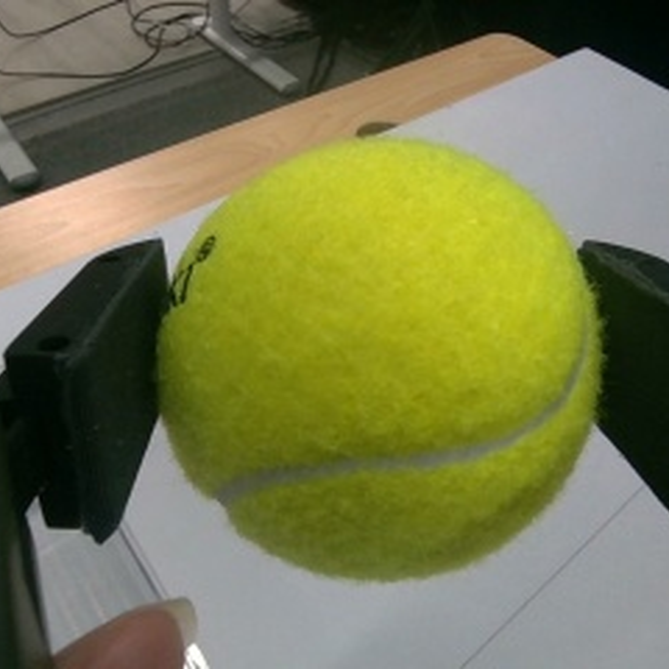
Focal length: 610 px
- is the yellow tennis ball located at 380,358 thinner than 6.7 inches across
A) No B) Yes
- B
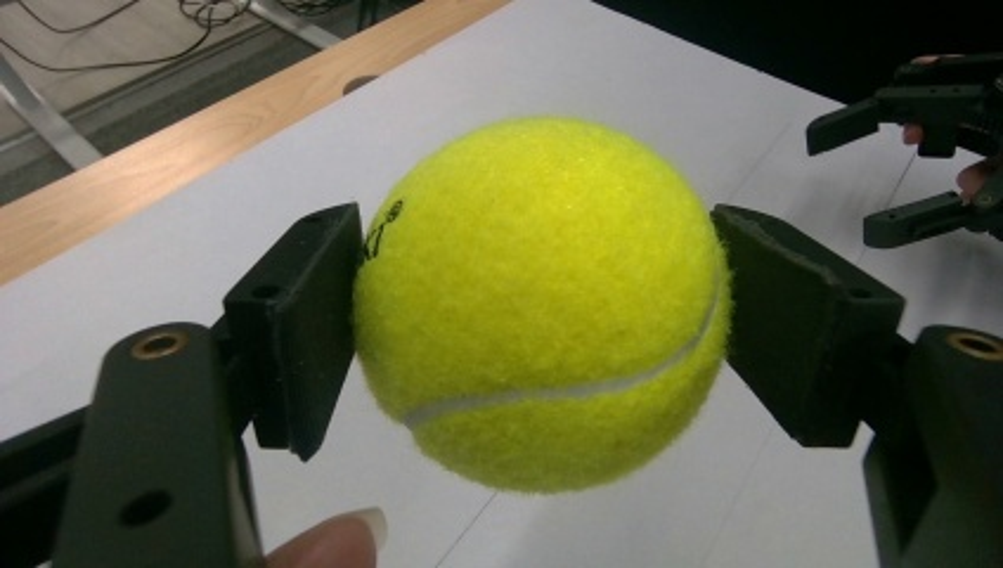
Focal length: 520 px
- is the tennis ball located at 538,304 thinner than 2 inches across
A) Yes B) No
- B
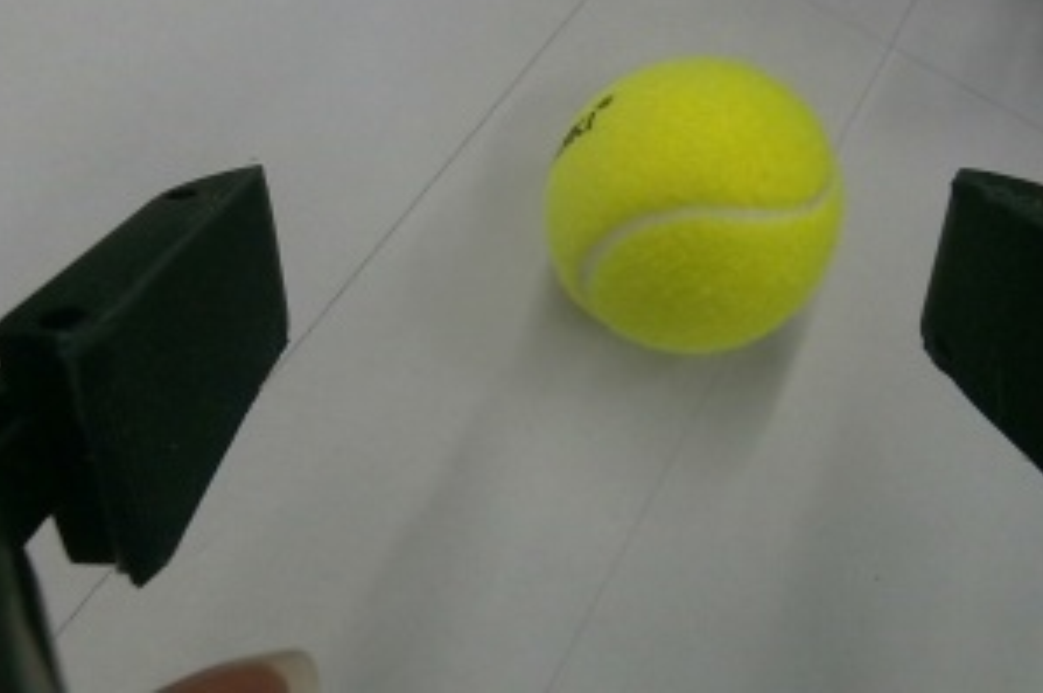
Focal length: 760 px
- is the ball located at 691,204 thinner than 5 inches across
A) Yes B) No
- A
